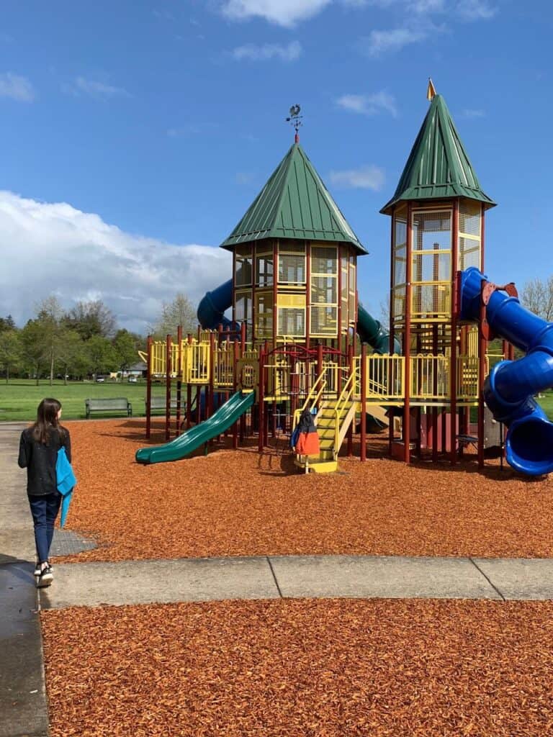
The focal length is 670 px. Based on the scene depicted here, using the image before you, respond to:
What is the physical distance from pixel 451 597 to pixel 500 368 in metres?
7.26

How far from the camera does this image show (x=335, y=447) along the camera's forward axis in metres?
13.1

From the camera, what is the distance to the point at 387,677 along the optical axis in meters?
4.33

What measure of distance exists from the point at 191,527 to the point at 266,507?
1576 mm

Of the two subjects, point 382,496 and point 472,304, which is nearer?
point 382,496

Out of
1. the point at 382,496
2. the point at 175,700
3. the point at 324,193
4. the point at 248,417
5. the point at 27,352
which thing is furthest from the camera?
the point at 27,352

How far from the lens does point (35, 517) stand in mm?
6297

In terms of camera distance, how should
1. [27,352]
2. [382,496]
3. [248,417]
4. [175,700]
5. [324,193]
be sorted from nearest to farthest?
[175,700]
[382,496]
[324,193]
[248,417]
[27,352]

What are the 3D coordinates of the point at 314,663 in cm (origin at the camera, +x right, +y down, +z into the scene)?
(25, 199, 452)

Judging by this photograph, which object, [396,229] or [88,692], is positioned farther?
[396,229]

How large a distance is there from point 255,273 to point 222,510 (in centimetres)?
1075

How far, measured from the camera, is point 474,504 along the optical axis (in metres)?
10.2

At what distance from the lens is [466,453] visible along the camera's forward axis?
53.8ft

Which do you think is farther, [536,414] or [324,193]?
[324,193]

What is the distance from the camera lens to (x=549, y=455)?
12.3 metres

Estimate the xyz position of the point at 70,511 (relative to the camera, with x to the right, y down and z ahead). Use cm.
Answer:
(-294, 205, 960)

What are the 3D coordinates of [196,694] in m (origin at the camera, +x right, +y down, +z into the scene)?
(-0.49, 1.99, 4.08)

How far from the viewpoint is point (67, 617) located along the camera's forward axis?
539 cm

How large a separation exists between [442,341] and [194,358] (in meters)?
6.56

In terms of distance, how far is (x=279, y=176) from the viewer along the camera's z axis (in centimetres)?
2059

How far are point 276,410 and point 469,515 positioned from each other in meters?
8.90

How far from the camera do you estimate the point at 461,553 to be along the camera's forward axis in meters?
7.49

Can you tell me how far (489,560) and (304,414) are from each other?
572 cm
